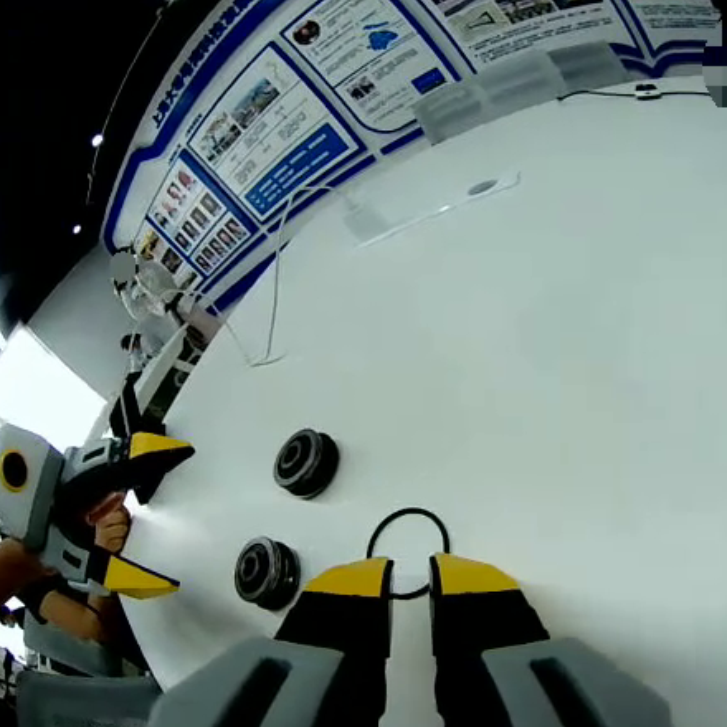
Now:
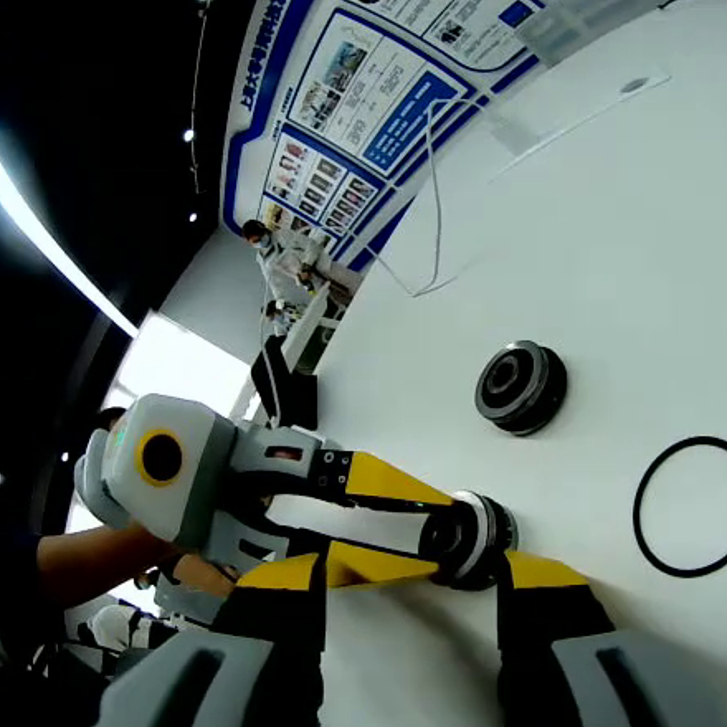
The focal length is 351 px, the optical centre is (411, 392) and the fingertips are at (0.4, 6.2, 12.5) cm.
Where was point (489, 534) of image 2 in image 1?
[276, 568]
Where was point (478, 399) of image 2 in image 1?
[275, 469]
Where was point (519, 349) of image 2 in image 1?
[304, 435]
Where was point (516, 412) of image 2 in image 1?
[297, 482]
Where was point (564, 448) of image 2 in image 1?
[329, 510]
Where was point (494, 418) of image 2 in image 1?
[283, 486]
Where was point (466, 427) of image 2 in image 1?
[267, 489]
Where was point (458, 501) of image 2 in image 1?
[257, 543]
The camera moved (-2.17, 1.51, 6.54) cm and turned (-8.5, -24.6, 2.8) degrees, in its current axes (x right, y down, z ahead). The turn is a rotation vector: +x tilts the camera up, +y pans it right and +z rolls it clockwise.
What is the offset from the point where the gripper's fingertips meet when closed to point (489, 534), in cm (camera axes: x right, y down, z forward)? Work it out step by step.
Match in image 1: (276, 568)
Lens distortion: too large to triangulate
Estimated depth ~ 12.0 cm
Right of the camera ~ 2.9 cm
Down from the camera ~ 5.2 cm
Offset = (right, down, depth) - fingertips = (2.9, 5.2, 12.0) - (0.4, 6.2, 12.5) = (2.5, -1.0, -0.5) cm
Would closing now pinch that exact spot? maybe
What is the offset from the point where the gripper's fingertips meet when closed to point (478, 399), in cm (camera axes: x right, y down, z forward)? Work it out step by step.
Match in image 1: (275, 469)
Lens distortion: too large to triangulate
Estimated depth ~ 16.6 cm
Right of the camera = (x - centre x) * depth / focal length = (478 - 411) * 16.6 / 351 = 3.2 cm
Down from the camera = (y - centre y) * depth / focal length = (399 - 392) * 16.6 / 351 = 0.3 cm
Offset = (right, down, depth) - fingertips = (3.2, 0.3, 16.6) - (0.4, 6.2, 12.5) = (2.8, -5.9, 4.1) cm
Would closing now pinch that exact spot? no
